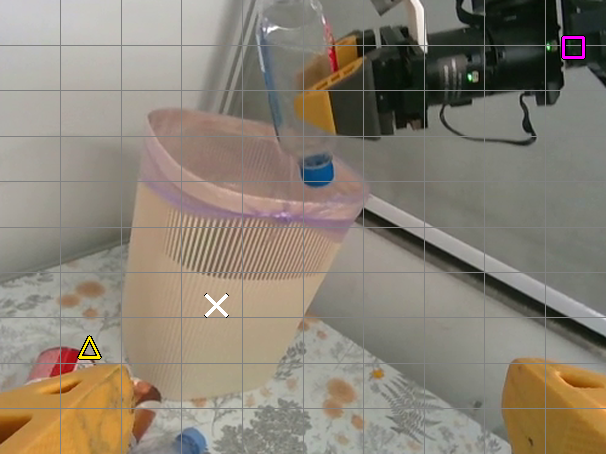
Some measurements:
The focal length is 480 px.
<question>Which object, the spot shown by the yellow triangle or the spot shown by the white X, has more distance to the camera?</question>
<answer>The spot shown by the yellow triangle</answer>
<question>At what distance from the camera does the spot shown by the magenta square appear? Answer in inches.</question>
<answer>Around 12.9 inches</answer>
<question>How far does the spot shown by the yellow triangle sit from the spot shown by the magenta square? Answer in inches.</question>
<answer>Around 24.3 inches</answer>
